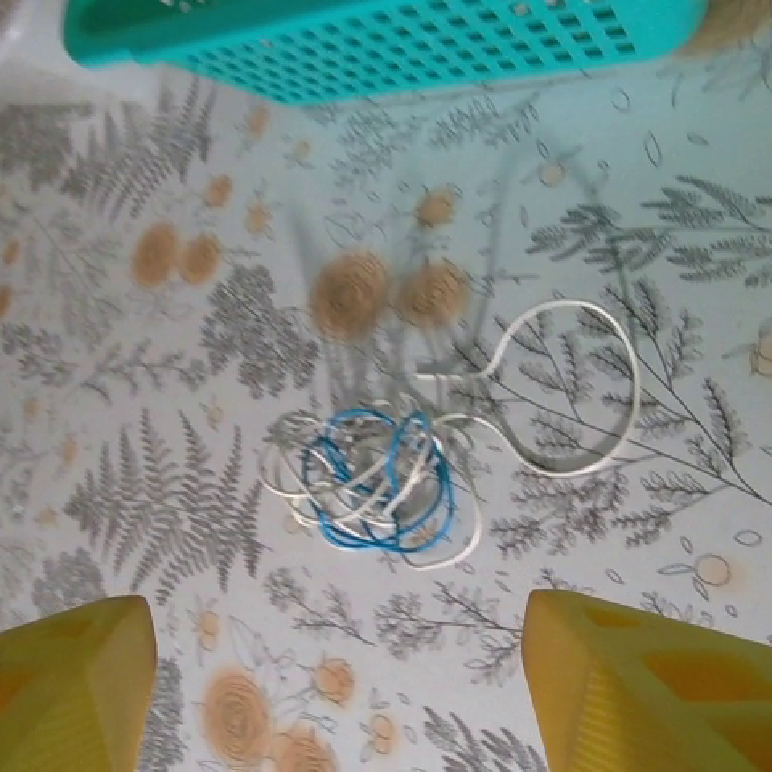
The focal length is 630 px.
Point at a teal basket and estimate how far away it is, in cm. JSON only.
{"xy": [296, 52], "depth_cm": 24.1}
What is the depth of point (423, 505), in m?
0.243
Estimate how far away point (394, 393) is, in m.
0.260
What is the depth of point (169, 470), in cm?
33.0
